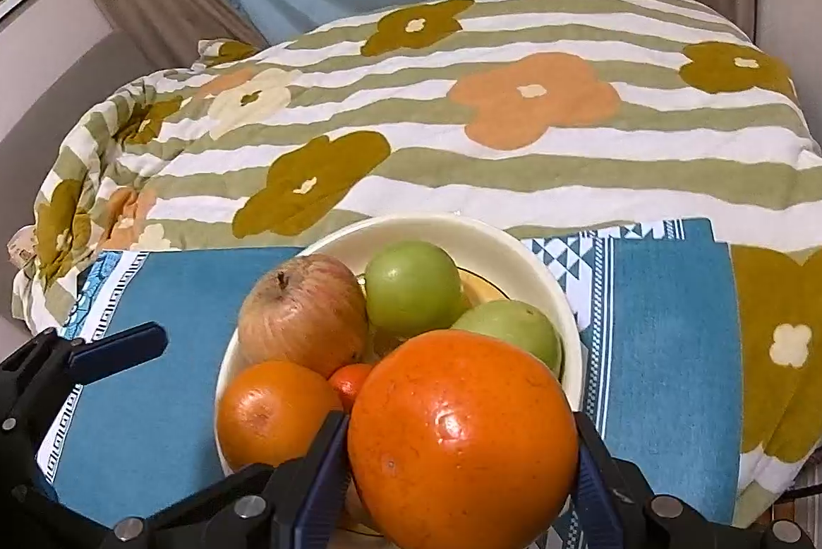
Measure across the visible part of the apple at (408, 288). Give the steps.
Real span ~ 4.8 cm
Opposite edges: (366, 296), (460, 280)
Apparent span = sqrt((460 - 366)**2 + (296 - 280)**2) = 95 px
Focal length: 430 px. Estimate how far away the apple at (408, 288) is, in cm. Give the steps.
Distance = focal length * real span / apparent span = 430 * 4.8 / 95 = 21.7 cm
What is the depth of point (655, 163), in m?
0.51
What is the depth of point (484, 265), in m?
0.25
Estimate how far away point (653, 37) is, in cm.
67.5
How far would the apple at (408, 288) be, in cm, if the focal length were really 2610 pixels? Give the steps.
Distance = focal length * real span / apparent span = 2610 * 4.8 / 95 = 131.9 cm
